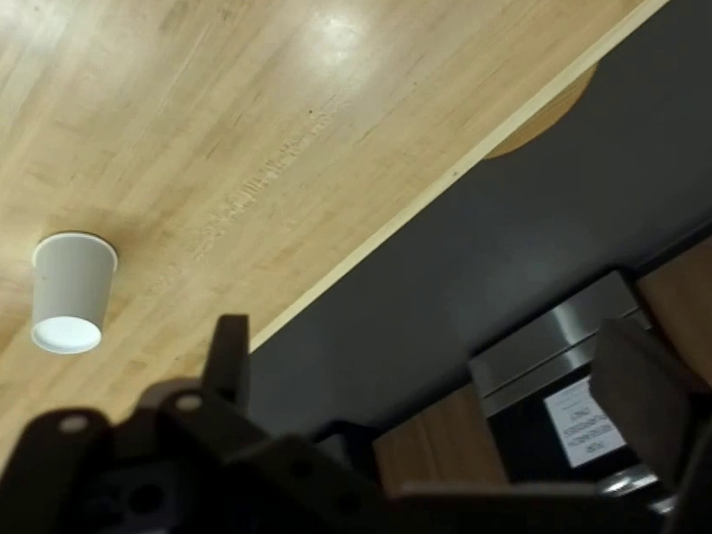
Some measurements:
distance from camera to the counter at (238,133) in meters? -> Roughly 0.52 m.
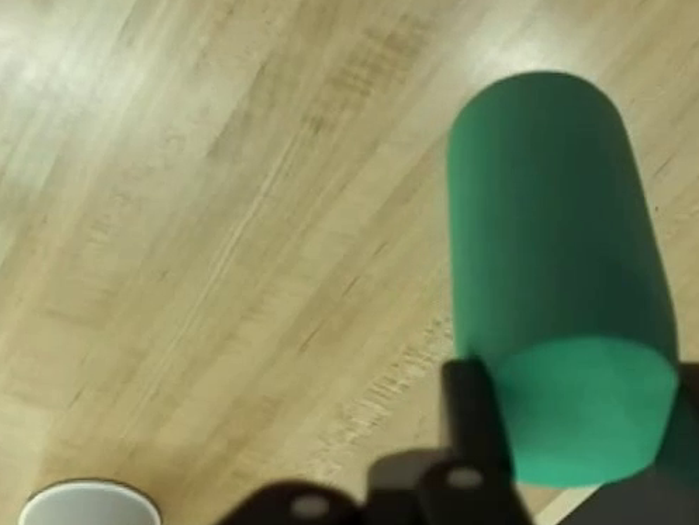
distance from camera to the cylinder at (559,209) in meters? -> Roughly 0.18 m.
